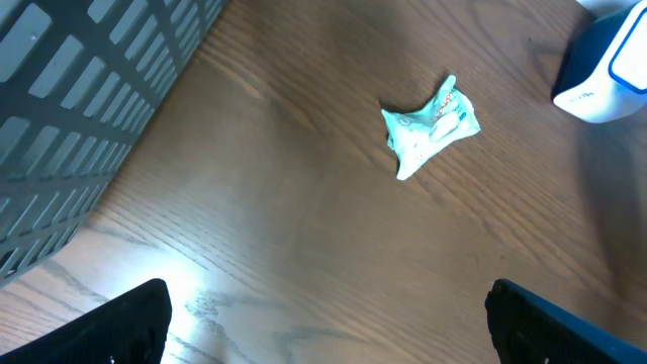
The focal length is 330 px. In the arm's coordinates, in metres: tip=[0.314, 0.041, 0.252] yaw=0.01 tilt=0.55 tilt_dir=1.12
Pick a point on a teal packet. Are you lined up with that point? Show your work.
Teal packet: pixel (426, 129)
Spot straight below the gripper: (258, 221)
Error right in the picture ≈ 0.176 m
Error up in the picture ≈ 0.102 m
Picture right, in the arm's axes = (cos(yaw), sin(yaw)) = (cos(0.01), sin(0.01)) = (1.000, 0.010)
Picture up, in the arm's axes = (-sin(yaw), cos(yaw)) = (-0.010, 1.000)
Move = error right × picture right + error up × picture up = 0.176 × (1.000, 0.010) + 0.102 × (-0.010, 1.000) = (0.175, 0.104) m
New position = tip + move = (0.314, 0.041) + (0.175, 0.104) = (0.489, 0.145) m
Length of the move = √(0.175² + 0.104²) = 0.204 m
Lined up (within 0.02 m)? 0.204 ≥ 0.02, so no
